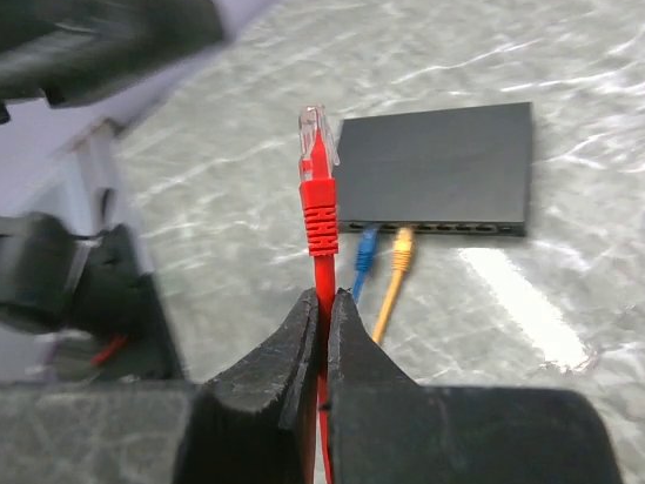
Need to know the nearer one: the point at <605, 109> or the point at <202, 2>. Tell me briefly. The point at <202, 2> is the nearer one.
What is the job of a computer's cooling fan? It moves air through the computer to carry heat away from its parts.
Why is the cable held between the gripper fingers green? It's red, not green.
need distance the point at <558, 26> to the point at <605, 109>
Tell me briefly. Just about 9.5 centimetres.
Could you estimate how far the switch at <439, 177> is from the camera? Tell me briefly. Somewhere near 34.5 centimetres.
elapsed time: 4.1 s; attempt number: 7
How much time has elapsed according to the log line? 4.1 s
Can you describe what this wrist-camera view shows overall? Dark gripper fingers hold a red network cable upright, with its clear plastic connector pointing away from the camera. Beyond it, a flat black box with a row of ports sits on a shiny grey marbled surface, with a blue cable and a yellow-orange cable plugged in. Blurry dark equipment appears along the left side.
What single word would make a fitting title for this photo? Networking
